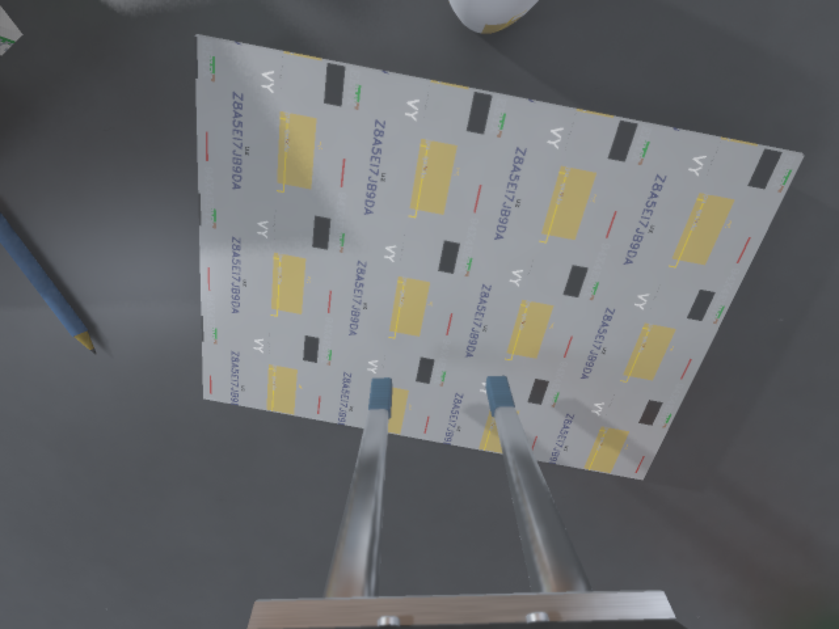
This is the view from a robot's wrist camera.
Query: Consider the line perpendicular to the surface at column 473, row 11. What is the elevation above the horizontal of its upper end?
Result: ~6 deg
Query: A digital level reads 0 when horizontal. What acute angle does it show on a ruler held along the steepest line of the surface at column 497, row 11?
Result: ~85 deg
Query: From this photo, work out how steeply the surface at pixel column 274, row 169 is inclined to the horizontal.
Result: ~0 deg
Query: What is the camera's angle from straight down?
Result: ~19 deg
